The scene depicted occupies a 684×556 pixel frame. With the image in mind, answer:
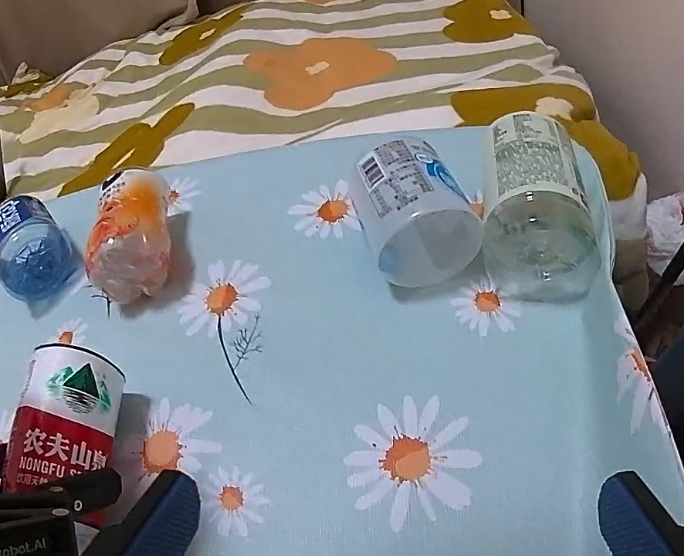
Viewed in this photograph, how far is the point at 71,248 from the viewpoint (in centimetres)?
37.3

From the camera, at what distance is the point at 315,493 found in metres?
0.210

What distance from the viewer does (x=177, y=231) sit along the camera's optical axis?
351 mm

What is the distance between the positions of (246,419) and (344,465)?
6.0 centimetres

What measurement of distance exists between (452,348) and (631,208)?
331mm

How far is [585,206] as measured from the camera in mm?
227

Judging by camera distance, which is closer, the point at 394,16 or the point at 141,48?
the point at 394,16

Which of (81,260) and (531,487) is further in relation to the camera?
(81,260)

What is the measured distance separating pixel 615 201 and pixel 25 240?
1.782 feet

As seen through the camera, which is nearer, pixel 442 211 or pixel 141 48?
pixel 442 211

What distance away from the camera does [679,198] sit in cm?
61.6

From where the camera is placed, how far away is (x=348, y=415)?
23.4 centimetres

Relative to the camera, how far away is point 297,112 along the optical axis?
78.7cm

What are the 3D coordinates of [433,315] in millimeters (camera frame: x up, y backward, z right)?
(-21, -263, 51)

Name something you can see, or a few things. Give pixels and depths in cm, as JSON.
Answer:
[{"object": "striped floral blanket", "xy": [272, 71], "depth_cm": 86.5}, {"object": "daisy-print tablecloth", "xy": [364, 357], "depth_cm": 25.4}]

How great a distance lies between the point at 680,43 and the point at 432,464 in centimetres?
79.3

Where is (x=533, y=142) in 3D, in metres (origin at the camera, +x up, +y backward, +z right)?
(0.082, -0.253, 0.108)

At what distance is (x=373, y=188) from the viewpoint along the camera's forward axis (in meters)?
0.260
